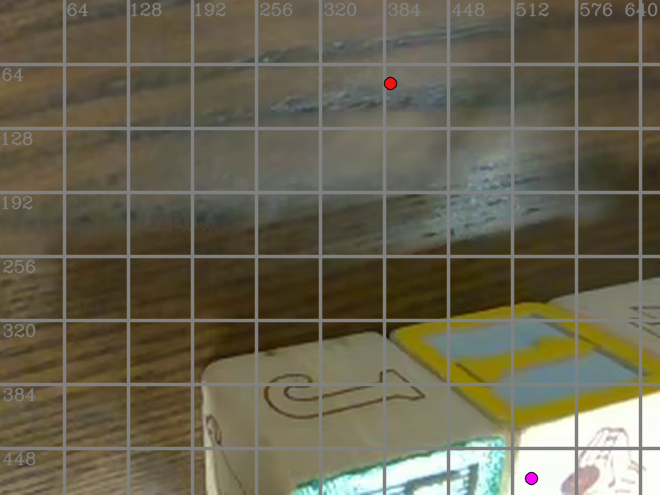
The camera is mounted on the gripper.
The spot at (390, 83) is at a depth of 10.4 cm.
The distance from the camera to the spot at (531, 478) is 9.6 cm.
